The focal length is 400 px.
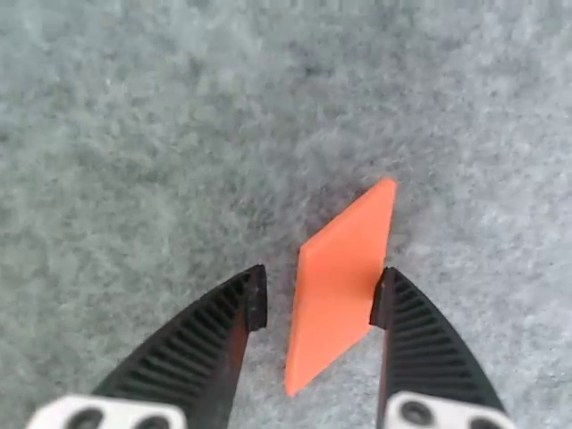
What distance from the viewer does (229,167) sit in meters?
0.117

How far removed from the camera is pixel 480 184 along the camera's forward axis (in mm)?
134

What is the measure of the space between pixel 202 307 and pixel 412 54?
0.310 ft

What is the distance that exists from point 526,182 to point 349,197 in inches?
2.49

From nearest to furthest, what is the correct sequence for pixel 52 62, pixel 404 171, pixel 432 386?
pixel 432 386, pixel 52 62, pixel 404 171

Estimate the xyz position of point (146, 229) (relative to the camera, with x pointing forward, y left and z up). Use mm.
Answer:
(115, 42, -4)

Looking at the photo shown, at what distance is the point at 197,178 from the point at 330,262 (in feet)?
0.148

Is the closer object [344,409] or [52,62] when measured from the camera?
[52,62]

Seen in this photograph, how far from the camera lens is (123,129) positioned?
109mm

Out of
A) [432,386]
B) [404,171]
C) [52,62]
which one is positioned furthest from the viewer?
[404,171]

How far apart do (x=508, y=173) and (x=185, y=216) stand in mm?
106

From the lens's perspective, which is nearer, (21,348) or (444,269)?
(21,348)

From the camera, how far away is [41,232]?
110 millimetres

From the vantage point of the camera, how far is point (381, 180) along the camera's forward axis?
12.4 centimetres

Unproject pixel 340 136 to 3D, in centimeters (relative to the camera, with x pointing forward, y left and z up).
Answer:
(12.2, -1.4, 2.4)

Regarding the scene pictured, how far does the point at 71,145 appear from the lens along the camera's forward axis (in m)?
0.107

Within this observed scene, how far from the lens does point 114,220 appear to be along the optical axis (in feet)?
0.371

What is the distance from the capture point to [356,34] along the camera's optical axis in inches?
4.59

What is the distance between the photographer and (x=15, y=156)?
10.5 cm

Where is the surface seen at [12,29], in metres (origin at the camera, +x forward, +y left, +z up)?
(0.099, 0.070, 0.046)

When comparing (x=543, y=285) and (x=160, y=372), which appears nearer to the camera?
(x=160, y=372)

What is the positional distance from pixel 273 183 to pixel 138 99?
43 millimetres
